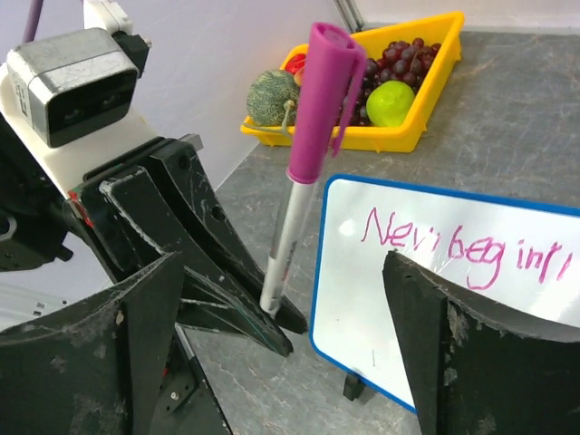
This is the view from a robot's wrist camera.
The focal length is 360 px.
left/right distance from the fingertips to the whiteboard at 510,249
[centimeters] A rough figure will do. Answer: Right: 17 cm
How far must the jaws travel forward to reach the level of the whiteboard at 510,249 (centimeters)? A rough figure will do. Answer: About 7 cm
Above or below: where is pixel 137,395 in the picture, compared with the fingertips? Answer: Below
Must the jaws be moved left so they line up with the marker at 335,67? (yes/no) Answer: No
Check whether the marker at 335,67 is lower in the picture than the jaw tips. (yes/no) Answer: No
